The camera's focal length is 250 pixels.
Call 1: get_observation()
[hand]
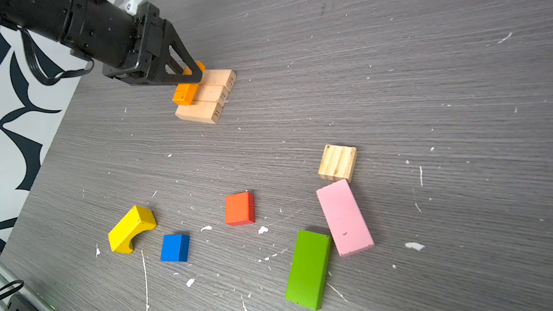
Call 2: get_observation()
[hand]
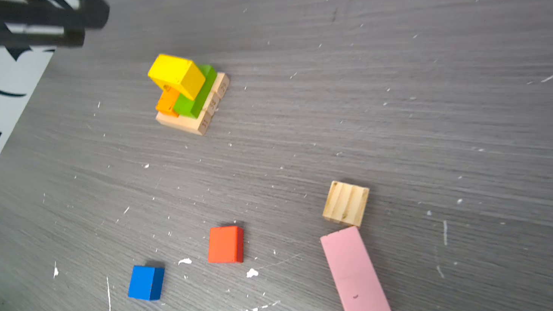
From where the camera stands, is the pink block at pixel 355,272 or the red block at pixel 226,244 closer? pink block
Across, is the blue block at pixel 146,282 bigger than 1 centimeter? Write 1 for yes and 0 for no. 1
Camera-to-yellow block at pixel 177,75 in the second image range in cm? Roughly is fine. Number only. 26
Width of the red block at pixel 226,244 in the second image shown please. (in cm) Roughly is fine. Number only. 3
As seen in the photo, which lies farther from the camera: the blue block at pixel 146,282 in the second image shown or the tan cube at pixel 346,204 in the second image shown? blue block
